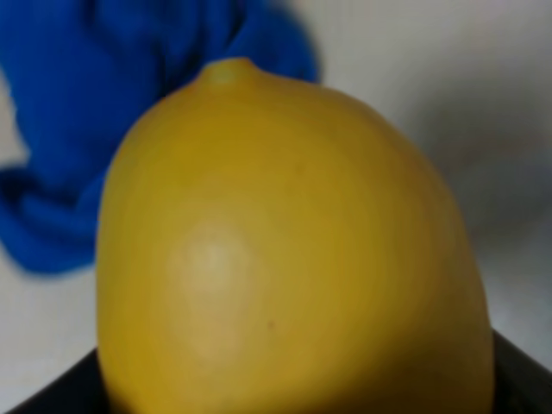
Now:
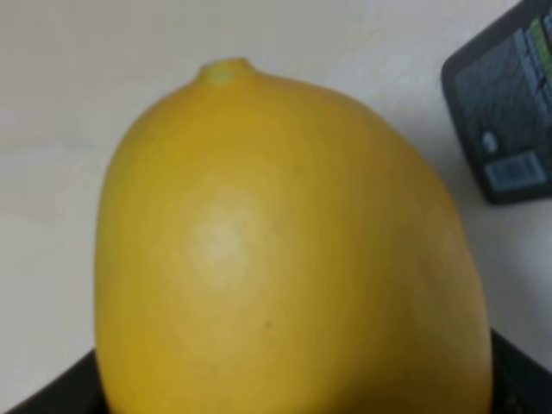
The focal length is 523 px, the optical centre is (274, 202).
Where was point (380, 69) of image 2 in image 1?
out of view
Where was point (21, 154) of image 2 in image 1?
out of view
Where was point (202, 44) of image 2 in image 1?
out of view
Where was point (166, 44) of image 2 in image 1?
out of view
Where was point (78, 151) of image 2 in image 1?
out of view
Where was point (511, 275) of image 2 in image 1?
out of view
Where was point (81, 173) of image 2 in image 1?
out of view
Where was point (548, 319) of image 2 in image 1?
out of view
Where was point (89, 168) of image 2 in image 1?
out of view
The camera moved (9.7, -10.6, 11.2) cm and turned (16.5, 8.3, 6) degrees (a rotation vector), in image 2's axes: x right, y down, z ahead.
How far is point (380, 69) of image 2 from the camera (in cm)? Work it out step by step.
Same point in image 1: out of view, so can't triangulate
Depth ≈ 21.8 cm
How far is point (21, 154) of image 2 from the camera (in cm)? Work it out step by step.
Same point in image 1: out of view, so can't triangulate
Depth ≈ 19.2 cm
